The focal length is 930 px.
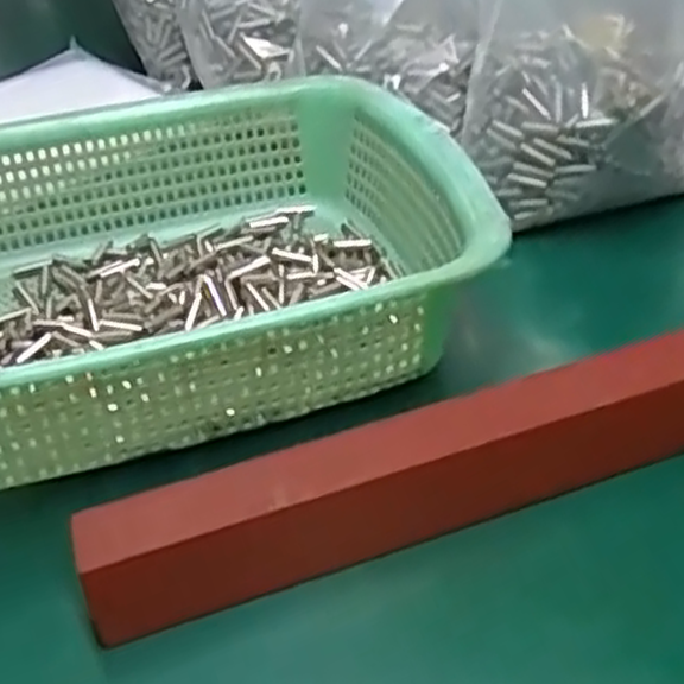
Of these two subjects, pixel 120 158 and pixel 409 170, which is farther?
pixel 120 158

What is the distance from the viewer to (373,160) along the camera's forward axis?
48.7 cm

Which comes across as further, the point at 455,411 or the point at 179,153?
the point at 179,153

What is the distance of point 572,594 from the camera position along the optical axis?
310mm

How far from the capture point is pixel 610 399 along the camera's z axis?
0.333 m

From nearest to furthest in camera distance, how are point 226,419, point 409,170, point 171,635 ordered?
point 171,635, point 226,419, point 409,170

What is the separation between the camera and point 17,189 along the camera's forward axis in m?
0.487

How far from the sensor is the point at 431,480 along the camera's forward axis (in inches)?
12.60

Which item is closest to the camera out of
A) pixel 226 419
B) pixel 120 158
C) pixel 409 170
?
pixel 226 419

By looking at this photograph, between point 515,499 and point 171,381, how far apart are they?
0.437ft

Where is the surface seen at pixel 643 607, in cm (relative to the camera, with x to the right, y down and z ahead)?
(9.7, 8.5, 30.5)

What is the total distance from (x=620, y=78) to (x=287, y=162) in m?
0.184

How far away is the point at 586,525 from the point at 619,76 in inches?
9.65

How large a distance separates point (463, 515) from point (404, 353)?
0.077 m

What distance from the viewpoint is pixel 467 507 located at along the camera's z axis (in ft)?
1.101

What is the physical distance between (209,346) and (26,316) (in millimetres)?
158

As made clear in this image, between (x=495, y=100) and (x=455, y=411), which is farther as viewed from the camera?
(x=495, y=100)

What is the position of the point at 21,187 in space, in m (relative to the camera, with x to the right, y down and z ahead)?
(-0.170, -0.083, 0.488)

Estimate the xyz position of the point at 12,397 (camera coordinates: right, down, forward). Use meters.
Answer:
(-0.114, 0.019, 0.324)

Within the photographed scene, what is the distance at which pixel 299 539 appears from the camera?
0.315 m

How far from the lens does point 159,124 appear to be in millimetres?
491

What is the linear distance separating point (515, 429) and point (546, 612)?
6.0 centimetres

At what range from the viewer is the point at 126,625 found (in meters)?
0.307
